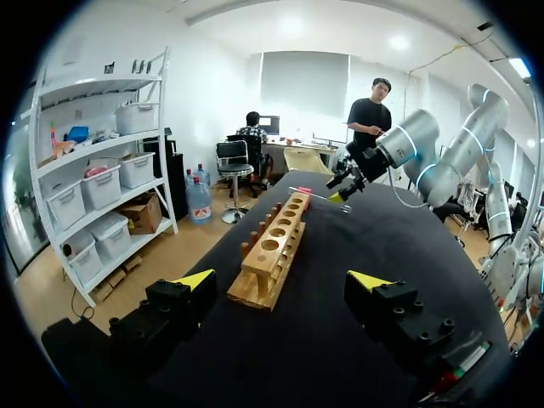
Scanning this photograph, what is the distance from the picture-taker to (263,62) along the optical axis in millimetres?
2506

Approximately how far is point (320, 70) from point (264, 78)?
1005 mm

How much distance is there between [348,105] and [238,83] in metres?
1.882

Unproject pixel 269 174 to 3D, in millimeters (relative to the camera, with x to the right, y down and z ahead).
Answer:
(-170, -493, 2639)

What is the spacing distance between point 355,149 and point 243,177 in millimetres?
1976

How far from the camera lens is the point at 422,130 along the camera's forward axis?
0.315 metres

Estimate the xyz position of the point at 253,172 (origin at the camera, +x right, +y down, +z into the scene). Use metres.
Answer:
(-0.347, -0.451, 2.279)

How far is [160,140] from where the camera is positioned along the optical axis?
1148 mm

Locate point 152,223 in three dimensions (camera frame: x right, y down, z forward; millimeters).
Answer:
(-1076, 129, 1227)

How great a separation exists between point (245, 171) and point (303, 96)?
6.351 feet

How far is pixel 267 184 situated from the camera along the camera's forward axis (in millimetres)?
2655

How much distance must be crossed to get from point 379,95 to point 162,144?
207.2 cm

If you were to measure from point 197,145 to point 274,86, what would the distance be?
173.4 centimetres

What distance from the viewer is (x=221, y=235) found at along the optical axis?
64.35 inches

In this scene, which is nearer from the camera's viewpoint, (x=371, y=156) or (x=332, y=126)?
(x=371, y=156)

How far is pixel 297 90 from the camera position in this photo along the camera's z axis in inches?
101.50

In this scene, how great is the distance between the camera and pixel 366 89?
7.123 ft

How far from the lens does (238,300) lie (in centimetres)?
22.5

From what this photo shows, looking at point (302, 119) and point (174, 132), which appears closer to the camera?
point (174, 132)

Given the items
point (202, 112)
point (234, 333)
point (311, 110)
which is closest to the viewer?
point (234, 333)

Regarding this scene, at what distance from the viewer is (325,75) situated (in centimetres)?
232.5

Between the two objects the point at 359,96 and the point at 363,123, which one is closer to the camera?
the point at 363,123

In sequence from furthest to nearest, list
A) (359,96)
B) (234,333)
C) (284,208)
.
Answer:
(359,96) > (284,208) > (234,333)
